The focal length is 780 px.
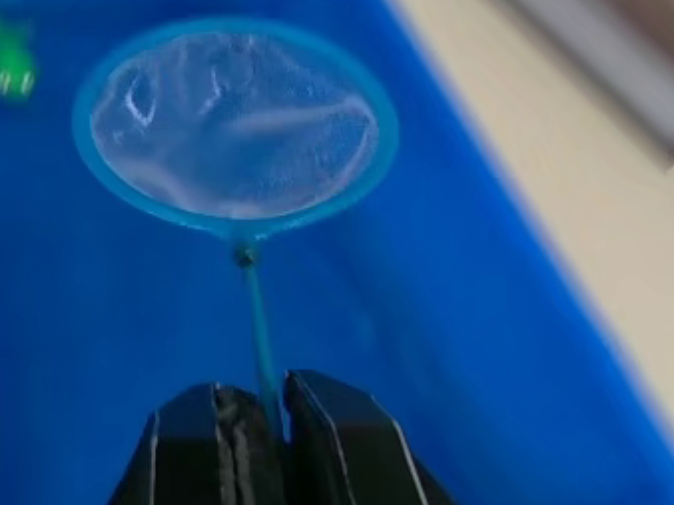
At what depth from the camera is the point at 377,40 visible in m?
0.260

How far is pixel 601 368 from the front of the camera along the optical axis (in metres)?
0.211

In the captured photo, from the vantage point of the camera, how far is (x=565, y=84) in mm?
437

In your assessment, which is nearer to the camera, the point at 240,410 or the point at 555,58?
the point at 240,410

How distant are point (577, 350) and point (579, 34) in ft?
0.879

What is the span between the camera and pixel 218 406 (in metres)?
0.078

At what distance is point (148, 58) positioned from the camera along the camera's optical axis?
0.189 metres

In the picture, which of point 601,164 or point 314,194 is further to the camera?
point 601,164

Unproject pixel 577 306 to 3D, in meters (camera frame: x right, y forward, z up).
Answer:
(0.062, 0.217, -0.015)

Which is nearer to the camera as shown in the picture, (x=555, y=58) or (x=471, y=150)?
(x=471, y=150)

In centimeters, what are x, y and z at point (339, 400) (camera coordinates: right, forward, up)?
(0.0, 8.0, -1.5)

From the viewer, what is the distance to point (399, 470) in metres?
0.069

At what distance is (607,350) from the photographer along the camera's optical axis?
0.213 meters

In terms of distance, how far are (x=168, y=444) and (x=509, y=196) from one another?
0.175m

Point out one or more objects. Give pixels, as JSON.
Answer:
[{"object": "net", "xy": [234, 126]}]

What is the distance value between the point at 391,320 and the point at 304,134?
9.3 centimetres

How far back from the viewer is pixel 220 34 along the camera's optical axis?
0.196 meters
